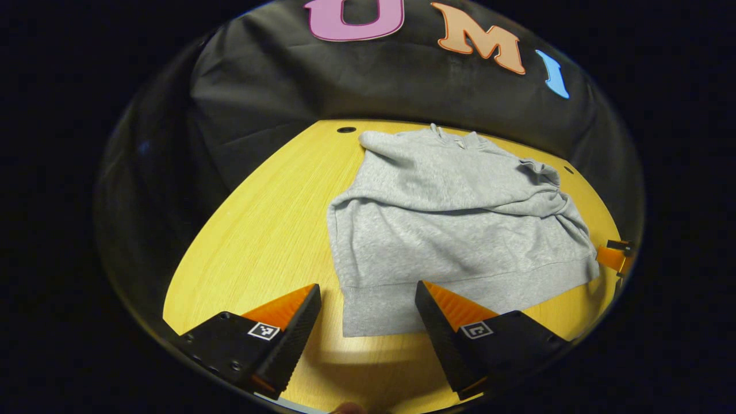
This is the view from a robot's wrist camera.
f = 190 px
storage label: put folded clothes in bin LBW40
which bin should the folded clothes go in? bin LBW40
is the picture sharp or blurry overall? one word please sharp
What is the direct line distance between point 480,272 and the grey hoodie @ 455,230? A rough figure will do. About 6 centimeters.
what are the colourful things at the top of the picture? they're big letters stuck on the black backdrop.
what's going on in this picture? a grey hoodie is lying on a light wooden table in front of a gripper, with a black cloth and colourful letters behind it.
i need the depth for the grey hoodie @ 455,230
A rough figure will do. About 19 centimeters.
